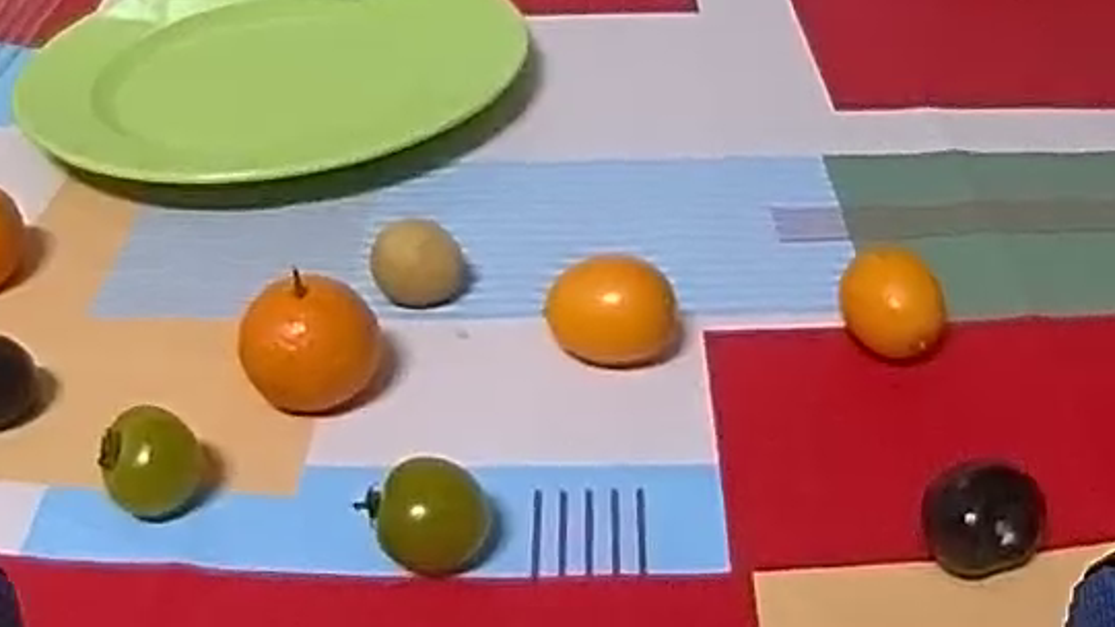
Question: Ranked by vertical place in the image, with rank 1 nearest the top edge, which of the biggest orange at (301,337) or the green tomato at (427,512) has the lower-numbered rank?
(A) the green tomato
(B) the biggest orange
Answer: (B) the biggest orange

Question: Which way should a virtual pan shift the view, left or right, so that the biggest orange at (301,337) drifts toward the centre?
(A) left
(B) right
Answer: (A) left

